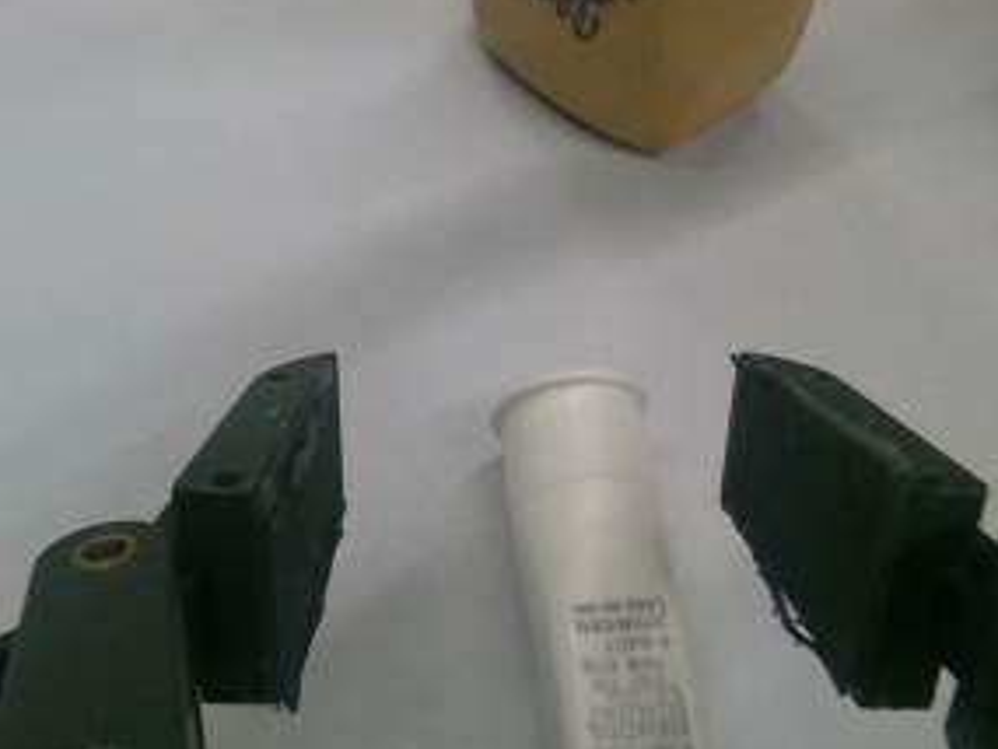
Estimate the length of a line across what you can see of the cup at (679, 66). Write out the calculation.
Actual size ≈ 7.0 cm
Opposite edges: (502, 66), (786, 66)
Size in the image = 786 − 502 = 284 px
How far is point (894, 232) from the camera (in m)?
0.18
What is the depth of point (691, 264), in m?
0.17
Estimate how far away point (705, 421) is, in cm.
15.0
